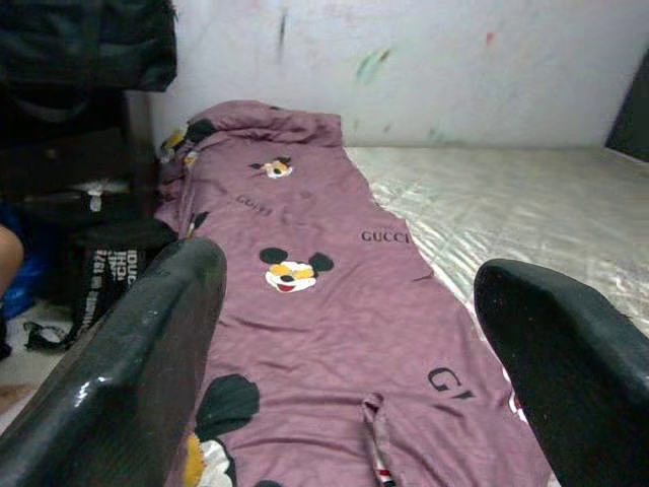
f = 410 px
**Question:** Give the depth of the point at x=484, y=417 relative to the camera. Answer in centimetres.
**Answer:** ~45.4cm.

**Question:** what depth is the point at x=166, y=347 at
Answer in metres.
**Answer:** ~0.065m.

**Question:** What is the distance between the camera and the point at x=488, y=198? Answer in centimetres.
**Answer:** ~117.5cm.

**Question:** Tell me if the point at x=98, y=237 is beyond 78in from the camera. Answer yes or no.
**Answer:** No.

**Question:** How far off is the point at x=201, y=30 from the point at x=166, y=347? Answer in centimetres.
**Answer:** ~133.2cm.

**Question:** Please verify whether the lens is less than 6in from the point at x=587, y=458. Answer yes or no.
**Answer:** Yes.

